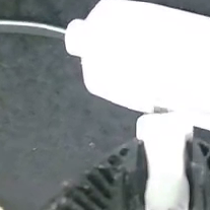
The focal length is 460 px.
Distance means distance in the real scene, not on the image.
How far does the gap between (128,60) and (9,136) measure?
77 mm

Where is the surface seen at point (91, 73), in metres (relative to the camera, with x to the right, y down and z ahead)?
(-0.004, -0.010, 0.154)

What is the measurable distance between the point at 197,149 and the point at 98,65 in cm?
4.3

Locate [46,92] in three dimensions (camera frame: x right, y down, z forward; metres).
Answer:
(-0.022, -0.005, 0.179)

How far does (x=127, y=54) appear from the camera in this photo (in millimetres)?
143

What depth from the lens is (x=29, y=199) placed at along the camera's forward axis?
8.68 inches

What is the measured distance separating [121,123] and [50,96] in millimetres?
29

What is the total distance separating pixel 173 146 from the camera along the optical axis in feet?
0.433

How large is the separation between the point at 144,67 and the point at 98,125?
0.144 feet

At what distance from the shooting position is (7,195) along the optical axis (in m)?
0.224

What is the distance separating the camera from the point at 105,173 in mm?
117

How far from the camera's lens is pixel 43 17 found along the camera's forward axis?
16.1 cm

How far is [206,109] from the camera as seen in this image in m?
0.139

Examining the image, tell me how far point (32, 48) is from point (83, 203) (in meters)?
0.079

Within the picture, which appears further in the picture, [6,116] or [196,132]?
[6,116]

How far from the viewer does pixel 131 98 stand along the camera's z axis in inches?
5.90

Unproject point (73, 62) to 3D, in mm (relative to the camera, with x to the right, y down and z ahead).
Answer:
(-11, -15, 166)

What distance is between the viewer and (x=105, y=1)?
14.7 cm
